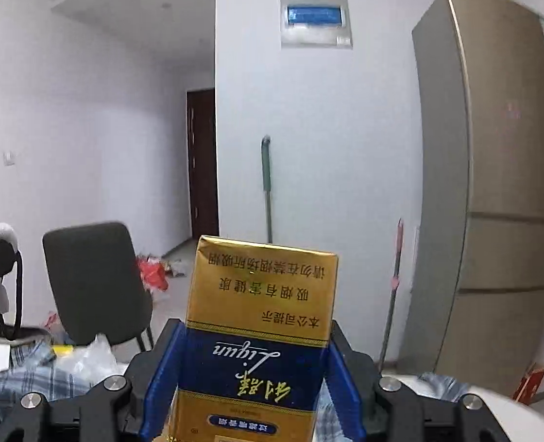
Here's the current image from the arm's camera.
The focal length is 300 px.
Operator: Are the camera and point 184,36 separated by more than 500 centimeters?
Robot: no
Operator: Is it the case that point 96,61 is closer to the camera than point 393,69?
Robot: no
Operator: what's the real distance point 184,36 to point 275,312
[centimeters] No need to be exact.
Robot: 325 centimeters
Operator: For this image, is point 120,301 less than 45 centimeters away from the camera?
Robot: no
